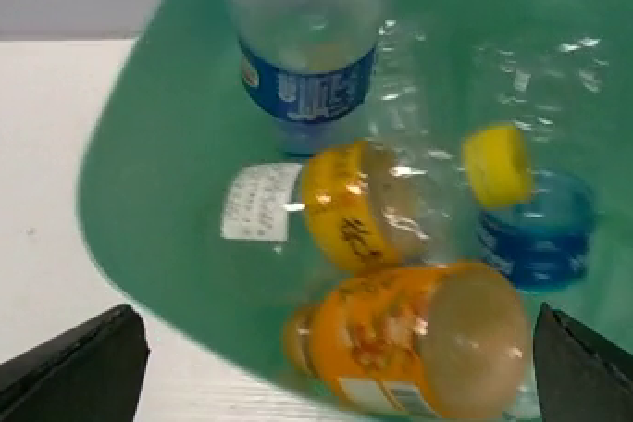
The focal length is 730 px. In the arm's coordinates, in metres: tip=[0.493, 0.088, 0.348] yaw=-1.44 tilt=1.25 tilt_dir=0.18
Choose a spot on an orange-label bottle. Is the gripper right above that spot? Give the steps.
Orange-label bottle: at (365, 330)
Going straight down, the gripper lands at: (400, 411)
Offset right in the image ~ -0.013 m
Offset up in the image ~ 0.030 m
Image right, in the arm's axes = (cos(yaw), sin(yaw)) = (cos(-1.44), sin(-1.44)) = (0.130, -0.991)
Image up, in the arm's axes = (-sin(yaw), cos(yaw)) = (0.991, 0.130)
Move = offset right * image right + offset up * image up = -0.013 * (0.130, -0.991) + 0.030 * (0.991, 0.130) = (0.028, 0.017) m
Target = tip + move = (0.493, 0.088) + (0.028, 0.017) = (0.521, 0.105) m
Length of the move = sqrt(0.028**2 + 0.017**2) = 0.033 m
Lined up (within 0.02 m)? 0.033 >= 0.02, so no
